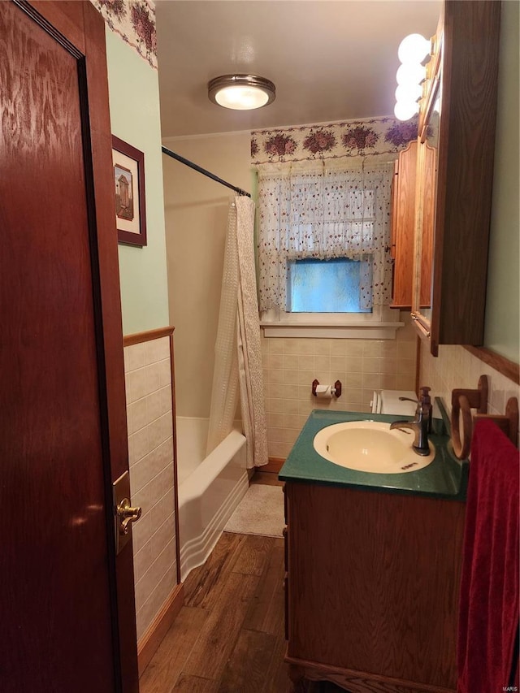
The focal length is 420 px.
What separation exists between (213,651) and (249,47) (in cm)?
260

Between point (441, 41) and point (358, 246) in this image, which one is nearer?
point (441, 41)

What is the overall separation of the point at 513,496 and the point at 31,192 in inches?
32.9

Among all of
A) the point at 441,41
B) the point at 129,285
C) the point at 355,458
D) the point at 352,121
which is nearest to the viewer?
the point at 441,41

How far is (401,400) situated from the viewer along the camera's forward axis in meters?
2.42

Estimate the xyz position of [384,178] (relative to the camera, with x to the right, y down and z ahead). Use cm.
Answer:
(81, -110, 271)

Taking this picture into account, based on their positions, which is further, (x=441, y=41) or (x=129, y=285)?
(x=129, y=285)

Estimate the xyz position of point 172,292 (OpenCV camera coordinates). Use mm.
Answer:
(-676, -415, 3217)

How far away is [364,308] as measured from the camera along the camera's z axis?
9.60ft

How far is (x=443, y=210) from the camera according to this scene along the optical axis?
983 millimetres

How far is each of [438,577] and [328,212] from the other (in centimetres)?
223

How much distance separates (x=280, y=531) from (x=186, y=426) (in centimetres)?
117

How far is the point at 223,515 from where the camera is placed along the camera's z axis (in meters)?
2.51

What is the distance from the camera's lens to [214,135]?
2996 millimetres

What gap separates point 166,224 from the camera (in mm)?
3197

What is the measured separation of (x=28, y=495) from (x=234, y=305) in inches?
85.4

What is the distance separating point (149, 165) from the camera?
5.13 feet

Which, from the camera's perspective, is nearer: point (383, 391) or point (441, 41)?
point (441, 41)

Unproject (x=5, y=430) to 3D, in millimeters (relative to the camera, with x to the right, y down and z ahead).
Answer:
(-374, 123, 610)

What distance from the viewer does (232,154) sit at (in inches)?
118

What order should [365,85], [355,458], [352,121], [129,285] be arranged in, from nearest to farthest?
[129,285] < [355,458] < [365,85] < [352,121]

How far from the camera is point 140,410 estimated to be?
5.05 ft

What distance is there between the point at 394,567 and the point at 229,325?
1807 mm
